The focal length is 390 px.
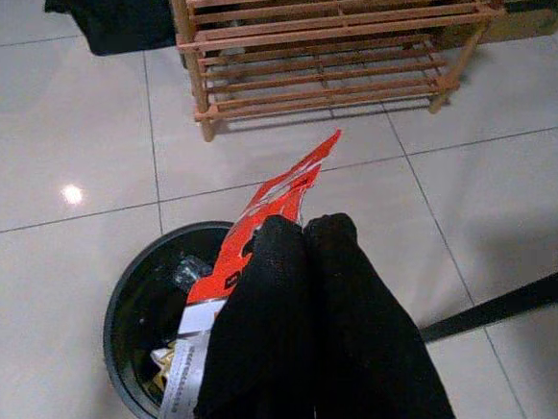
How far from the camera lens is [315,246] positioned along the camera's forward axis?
0.271 feet

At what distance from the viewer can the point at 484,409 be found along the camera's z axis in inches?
25.35

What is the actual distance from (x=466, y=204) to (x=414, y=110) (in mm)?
256

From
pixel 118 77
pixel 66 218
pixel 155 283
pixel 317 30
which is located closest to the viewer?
pixel 155 283

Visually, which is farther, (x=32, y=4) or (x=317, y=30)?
(x=32, y=4)

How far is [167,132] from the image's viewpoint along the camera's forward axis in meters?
0.87

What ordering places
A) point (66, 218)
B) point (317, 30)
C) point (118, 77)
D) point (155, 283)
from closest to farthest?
point (155, 283)
point (317, 30)
point (66, 218)
point (118, 77)

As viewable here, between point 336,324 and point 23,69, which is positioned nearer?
point 336,324

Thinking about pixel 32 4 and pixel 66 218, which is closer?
pixel 66 218

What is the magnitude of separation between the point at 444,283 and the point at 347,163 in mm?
311

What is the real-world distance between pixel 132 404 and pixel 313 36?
584mm

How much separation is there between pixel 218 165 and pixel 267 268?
2.580 ft

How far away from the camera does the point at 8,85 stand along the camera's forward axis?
0.91m

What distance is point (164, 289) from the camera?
556 millimetres

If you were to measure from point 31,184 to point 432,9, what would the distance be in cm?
85.2

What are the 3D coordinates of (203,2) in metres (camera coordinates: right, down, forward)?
(-0.133, -0.363, 0.668)

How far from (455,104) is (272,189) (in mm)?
909

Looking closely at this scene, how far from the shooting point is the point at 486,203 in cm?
81.5

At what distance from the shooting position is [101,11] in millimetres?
864

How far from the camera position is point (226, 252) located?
135mm

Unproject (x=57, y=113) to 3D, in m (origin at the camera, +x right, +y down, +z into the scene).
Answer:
(-0.513, -0.221, 0.884)

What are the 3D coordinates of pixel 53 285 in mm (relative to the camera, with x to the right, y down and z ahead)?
(-418, 141, 715)

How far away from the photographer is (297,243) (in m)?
0.08
